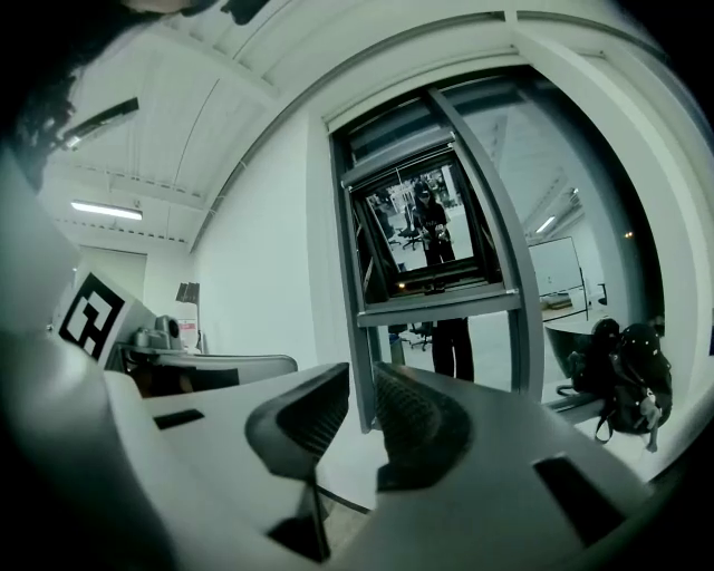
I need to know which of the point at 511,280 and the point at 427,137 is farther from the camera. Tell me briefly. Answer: I'd go with the point at 427,137.
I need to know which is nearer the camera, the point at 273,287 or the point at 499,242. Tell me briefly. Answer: The point at 499,242 is in front.
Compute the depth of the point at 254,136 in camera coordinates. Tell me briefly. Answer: About 112 cm.
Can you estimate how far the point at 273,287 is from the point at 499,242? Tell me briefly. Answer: About 103 cm, straight-line.
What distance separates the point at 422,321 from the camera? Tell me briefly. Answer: The camera is 70 cm from the point at 422,321.
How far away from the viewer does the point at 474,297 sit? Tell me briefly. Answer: Around 59 cm.
